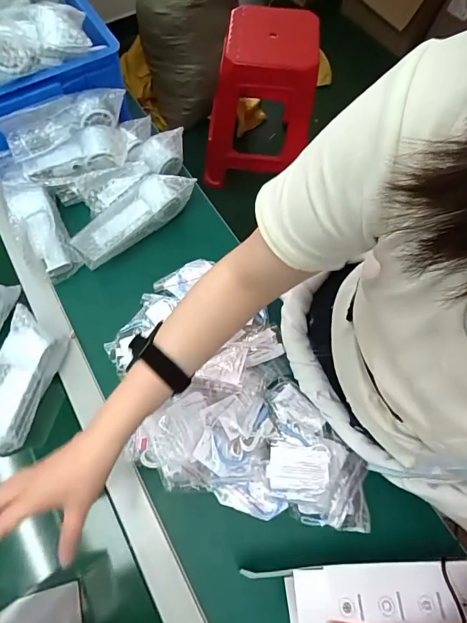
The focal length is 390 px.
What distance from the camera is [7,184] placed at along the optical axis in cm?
57.8

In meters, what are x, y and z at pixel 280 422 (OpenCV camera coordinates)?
(0.060, 0.144, 0.555)

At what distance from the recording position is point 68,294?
0.597 metres

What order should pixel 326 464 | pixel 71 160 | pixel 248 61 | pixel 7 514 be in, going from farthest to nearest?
pixel 248 61
pixel 71 160
pixel 326 464
pixel 7 514

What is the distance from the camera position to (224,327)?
0.397 metres

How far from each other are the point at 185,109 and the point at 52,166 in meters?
1.180

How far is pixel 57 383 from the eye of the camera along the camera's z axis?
0.568 metres

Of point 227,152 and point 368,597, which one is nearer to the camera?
point 368,597

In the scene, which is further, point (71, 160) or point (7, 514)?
point (71, 160)

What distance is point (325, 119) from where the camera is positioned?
5.592 feet

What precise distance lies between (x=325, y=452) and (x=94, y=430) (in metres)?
0.295

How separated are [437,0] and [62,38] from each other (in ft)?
5.961

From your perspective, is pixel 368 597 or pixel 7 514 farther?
pixel 368 597

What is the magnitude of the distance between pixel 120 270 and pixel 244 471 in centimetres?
34.6

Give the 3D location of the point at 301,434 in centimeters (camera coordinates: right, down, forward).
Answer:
(8.7, 15.6, 54.4)

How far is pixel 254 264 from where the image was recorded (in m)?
0.373

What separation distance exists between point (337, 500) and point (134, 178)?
0.539m

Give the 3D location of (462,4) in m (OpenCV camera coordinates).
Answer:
(0.897, -1.207, 1.440)

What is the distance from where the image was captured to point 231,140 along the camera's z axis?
136.9 centimetres

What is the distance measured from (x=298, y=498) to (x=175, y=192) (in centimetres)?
45.5

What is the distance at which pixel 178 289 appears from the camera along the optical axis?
602 mm

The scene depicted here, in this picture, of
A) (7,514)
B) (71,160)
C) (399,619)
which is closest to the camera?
(7,514)

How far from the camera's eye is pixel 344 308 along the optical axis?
0.446 metres
